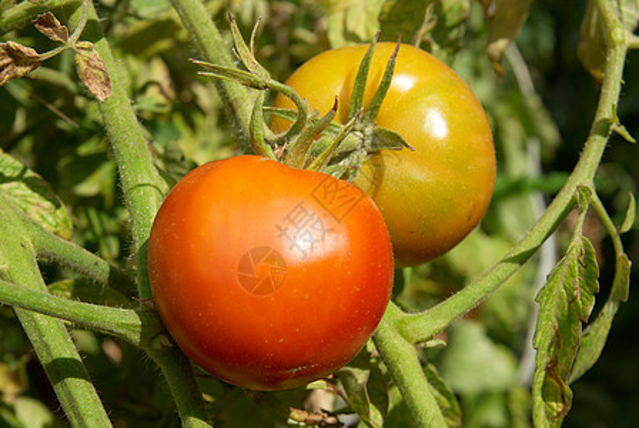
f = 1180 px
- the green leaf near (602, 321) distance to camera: 41.8 cm
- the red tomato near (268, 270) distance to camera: 32.0 cm
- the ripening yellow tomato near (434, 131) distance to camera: 38.5 cm
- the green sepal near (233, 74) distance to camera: 34.5 cm
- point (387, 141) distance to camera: 37.6 cm
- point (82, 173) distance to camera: 51.1 cm
